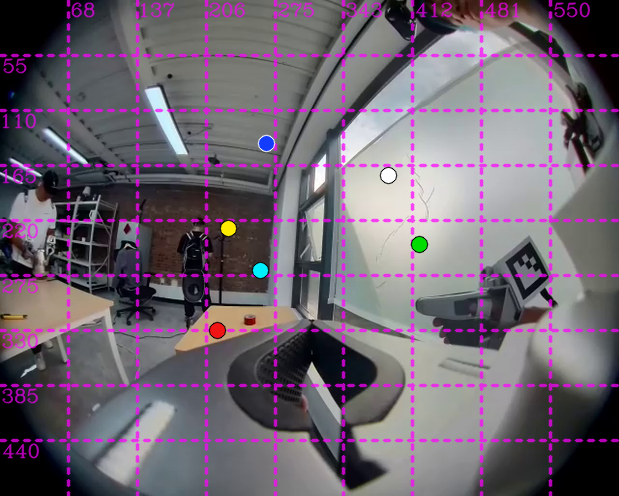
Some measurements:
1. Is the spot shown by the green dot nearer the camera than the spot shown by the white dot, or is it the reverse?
spot shown by the green dot
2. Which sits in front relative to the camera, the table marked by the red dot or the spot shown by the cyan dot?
table marked by the red dot
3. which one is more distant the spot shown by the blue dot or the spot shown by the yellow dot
spot shown by the yellow dot
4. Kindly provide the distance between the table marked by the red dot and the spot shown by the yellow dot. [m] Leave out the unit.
2.71
